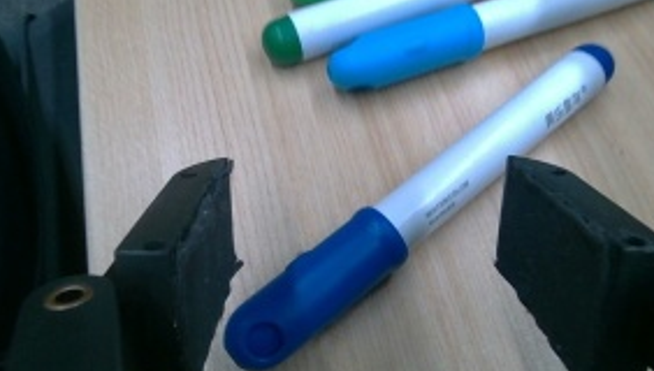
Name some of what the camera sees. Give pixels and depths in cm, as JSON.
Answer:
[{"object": "dark blue marker", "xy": [420, 212], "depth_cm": 12.6}, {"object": "table", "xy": [170, 42], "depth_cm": 16.4}]

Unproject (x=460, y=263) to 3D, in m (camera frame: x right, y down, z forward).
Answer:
(0.035, 0.021, 0.136)

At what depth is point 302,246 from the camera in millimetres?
137

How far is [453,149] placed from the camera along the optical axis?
5.31 inches

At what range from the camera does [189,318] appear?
0.07m

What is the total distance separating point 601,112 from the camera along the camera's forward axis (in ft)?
0.51

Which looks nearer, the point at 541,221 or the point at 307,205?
the point at 541,221

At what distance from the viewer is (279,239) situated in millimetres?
137

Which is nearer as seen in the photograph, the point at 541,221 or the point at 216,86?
the point at 541,221

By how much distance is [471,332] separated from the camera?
5.06 inches

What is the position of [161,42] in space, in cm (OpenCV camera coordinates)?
(-5.5, -4.7, 16.4)

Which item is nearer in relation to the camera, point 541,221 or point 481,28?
point 541,221

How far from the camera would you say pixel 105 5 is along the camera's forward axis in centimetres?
17.0

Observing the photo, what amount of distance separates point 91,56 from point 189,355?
12.5 centimetres

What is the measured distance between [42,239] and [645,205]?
0.631 ft

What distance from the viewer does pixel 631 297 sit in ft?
0.22

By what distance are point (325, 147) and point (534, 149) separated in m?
0.06

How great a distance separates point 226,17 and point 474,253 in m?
0.11
